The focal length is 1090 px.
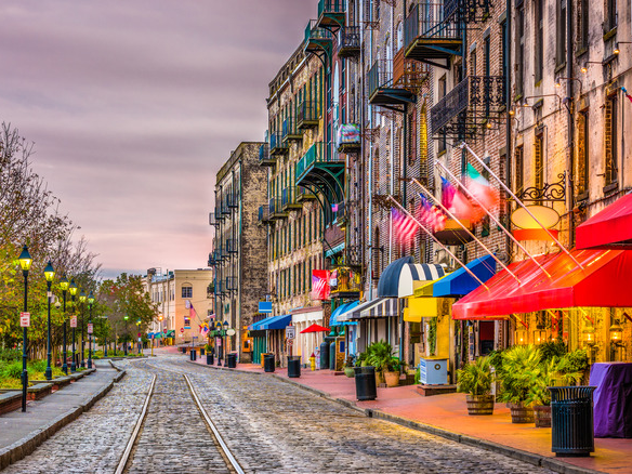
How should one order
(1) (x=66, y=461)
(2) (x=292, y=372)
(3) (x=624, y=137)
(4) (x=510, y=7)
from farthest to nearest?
1. (2) (x=292, y=372)
2. (4) (x=510, y=7)
3. (3) (x=624, y=137)
4. (1) (x=66, y=461)

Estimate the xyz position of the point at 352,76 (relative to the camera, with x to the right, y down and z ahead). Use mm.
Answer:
(1789, -7945, 54063)

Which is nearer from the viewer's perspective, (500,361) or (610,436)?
(610,436)

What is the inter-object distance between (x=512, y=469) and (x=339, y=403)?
17.0m

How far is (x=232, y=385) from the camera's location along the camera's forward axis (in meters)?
44.3

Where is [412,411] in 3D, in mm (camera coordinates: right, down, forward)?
(2255, 4073, 25531)

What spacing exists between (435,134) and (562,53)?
11347 millimetres

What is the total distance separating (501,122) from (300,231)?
41.1 m

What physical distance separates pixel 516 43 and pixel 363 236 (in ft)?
76.6

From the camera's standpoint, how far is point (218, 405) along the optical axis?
101 ft

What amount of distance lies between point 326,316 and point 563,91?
36.7 m

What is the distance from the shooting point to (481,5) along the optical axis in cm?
3099

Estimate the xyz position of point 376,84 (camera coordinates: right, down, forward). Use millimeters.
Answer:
(2342, -5937, 42732)

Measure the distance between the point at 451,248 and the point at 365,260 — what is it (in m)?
15.5

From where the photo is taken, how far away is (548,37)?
2586 centimetres

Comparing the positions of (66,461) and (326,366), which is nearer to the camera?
(66,461)

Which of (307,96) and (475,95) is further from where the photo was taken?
(307,96)

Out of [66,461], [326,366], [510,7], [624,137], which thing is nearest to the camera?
[66,461]

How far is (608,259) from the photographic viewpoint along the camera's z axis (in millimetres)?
20577

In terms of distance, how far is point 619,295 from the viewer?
65.4 ft

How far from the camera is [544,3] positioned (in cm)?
2639

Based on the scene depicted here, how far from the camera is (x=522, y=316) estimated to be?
2770 centimetres

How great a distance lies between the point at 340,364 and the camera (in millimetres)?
54857
